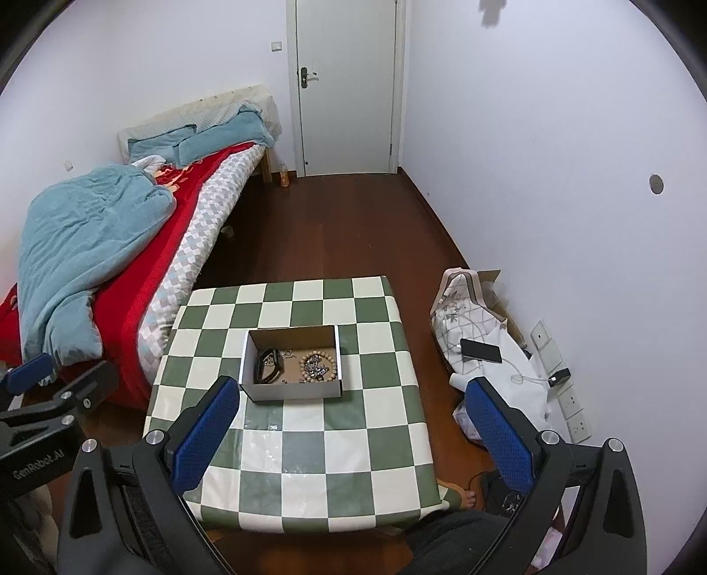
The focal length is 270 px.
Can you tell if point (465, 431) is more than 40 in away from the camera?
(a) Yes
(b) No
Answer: (b) No
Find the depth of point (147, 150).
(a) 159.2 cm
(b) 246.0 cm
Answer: (a) 159.2 cm
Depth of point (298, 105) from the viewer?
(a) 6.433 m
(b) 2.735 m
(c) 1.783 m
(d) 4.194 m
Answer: (c) 1.783 m
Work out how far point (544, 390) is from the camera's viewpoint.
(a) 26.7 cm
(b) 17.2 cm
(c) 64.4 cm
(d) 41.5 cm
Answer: (c) 64.4 cm
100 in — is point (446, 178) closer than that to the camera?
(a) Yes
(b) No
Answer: (a) Yes
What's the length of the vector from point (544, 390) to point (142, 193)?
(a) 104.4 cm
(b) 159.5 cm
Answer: (b) 159.5 cm
